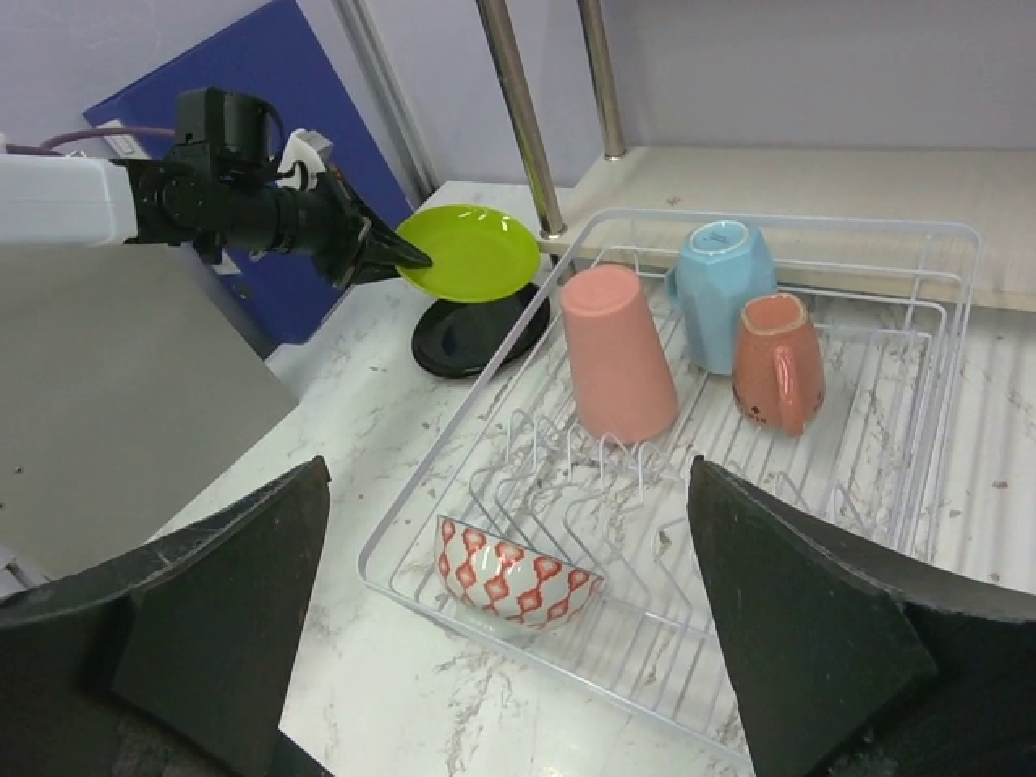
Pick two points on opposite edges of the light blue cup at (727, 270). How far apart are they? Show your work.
True size ≈ 11.1 cm
Edges: (687, 344), (751, 226)
Apparent size = sqrt((751 - 687)^2 + (344 - 226)^2) = 134 px
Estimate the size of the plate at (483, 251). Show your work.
True size ≈ 11.6 cm
Edges: (426, 254), (539, 254)
Apparent size = 539 - 426 = 113 px
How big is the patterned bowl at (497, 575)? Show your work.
True size ≈ 9.5 cm
Edges: (436, 553), (582, 609)
Apparent size = sqrt((582 - 436)^2 + (609 - 553)^2) = 156 px
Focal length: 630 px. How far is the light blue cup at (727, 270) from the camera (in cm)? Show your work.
Depth = focal length * true size / apparent size = 630 * 11.1 / 134 = 52.2 cm
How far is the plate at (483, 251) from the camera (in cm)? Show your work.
Depth = focal length * true size / apparent size = 630 * 11.6 / 113 = 64.7 cm
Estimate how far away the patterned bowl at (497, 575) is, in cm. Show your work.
Depth = focal length * true size / apparent size = 630 * 9.5 / 156 = 38.4 cm
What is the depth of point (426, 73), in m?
0.870
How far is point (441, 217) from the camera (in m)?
0.658
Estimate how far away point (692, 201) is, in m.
0.653
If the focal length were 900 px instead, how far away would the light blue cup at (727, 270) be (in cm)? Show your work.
Depth = focal length * true size / apparent size = 900 * 11.1 / 134 = 74.6 cm
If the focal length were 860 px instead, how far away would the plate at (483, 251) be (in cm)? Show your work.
Depth = focal length * true size / apparent size = 860 * 11.6 / 113 = 88.3 cm
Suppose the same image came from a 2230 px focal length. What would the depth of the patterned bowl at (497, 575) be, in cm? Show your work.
Depth = focal length * true size / apparent size = 2230 * 9.5 / 156 = 135.8 cm
